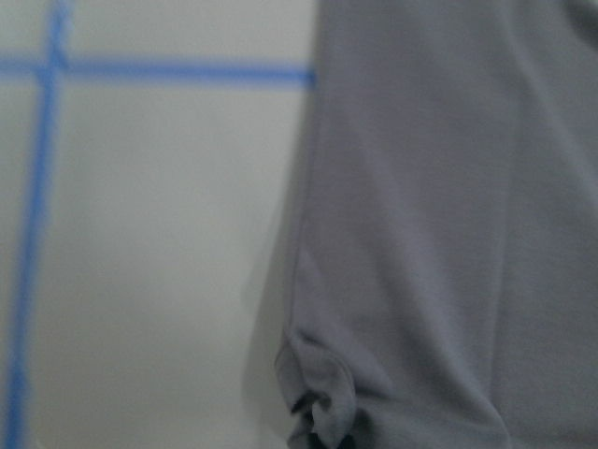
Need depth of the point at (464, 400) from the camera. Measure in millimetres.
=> I'd say 203 millimetres.
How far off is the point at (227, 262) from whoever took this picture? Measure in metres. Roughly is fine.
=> Close to 0.21 metres.
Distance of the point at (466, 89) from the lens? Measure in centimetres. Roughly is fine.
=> Estimated at 24 centimetres.
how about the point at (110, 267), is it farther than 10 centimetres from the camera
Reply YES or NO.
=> YES
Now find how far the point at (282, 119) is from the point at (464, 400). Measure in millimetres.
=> ~164 millimetres
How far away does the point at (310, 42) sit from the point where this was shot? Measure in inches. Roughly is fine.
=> 9 inches from the camera.
